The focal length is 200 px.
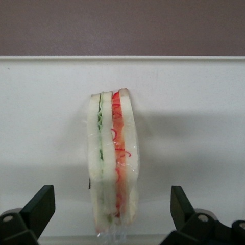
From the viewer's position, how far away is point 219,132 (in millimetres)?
255

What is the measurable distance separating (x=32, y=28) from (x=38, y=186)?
201 mm

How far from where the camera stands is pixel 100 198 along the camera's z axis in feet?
0.588

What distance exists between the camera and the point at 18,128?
25.6 cm

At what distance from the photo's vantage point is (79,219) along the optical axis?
28.1 centimetres

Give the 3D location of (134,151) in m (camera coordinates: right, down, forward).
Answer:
(0.011, 0.028, 0.189)

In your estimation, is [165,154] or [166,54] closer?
[166,54]

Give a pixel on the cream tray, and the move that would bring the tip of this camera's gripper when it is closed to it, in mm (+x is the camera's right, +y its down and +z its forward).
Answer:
[209, 128], offset (120, -47, 91)

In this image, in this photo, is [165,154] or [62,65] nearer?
[62,65]

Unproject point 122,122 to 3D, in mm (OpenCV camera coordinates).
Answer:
(0, 0, 205)

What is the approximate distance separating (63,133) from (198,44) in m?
0.200

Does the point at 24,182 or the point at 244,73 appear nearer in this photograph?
the point at 244,73

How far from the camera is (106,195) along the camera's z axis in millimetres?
179

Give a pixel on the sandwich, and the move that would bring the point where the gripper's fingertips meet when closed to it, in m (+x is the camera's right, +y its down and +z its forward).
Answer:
[114, 158], offset (-0.001, -0.021, 0.020)

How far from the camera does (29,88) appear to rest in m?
0.246

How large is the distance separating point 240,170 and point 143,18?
23.4 cm

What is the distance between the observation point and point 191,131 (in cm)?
25.5

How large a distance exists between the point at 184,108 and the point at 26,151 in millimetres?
212

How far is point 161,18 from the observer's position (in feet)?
0.755
